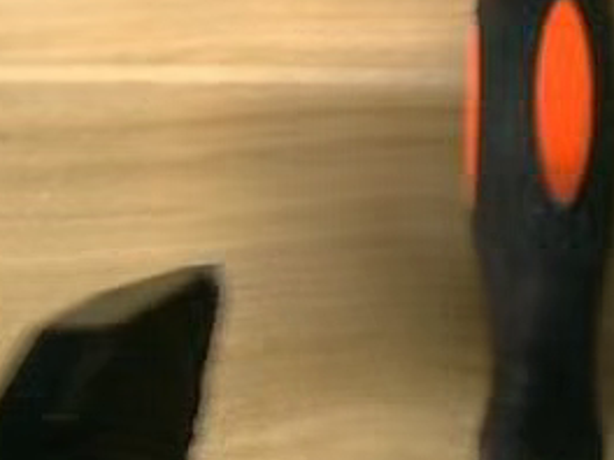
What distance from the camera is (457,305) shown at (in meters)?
0.155

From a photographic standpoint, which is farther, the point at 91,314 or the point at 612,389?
the point at 612,389

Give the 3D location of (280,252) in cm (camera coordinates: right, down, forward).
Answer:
(-0.4, 0.4, 16.1)

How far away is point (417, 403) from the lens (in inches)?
5.97

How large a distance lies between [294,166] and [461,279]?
3.6cm

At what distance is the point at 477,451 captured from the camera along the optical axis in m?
0.136

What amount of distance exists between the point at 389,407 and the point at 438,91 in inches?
2.23

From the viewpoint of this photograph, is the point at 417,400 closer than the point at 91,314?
No

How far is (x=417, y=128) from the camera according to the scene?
0.163 m

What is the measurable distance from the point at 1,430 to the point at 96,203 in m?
0.100

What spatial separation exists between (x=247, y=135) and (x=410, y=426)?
5.8 centimetres

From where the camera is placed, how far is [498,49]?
0.462ft

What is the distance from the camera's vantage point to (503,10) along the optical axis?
14.2cm

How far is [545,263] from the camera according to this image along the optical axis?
0.436ft

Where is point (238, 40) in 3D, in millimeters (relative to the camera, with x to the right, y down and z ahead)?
(-12, -35, 171)

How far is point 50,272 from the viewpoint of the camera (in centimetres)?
16.5

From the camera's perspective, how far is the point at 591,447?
0.423 feet

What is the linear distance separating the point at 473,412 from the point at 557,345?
0.025m

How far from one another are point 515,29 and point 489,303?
4.3cm

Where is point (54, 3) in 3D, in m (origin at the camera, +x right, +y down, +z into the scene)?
(-0.046, -0.042, 0.177)
